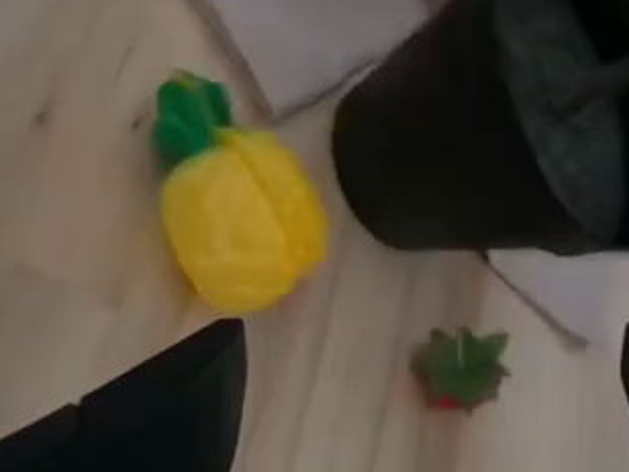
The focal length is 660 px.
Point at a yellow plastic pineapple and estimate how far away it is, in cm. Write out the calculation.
Location: (244, 217)
Endpoints: (161, 88), (288, 291)
Size in the image = √((288 - 161)² + (291 - 88)²) = 239 px
Real size ≈ 7.6 cm
Distance from the camera = focal length × real size / size in the image = 660 × 7.6 / 239 = 21.0 cm
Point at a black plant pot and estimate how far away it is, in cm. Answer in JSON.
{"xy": [480, 168], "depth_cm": 22.1}
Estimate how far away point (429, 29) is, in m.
0.237
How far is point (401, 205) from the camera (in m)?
0.259
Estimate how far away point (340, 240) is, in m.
0.270
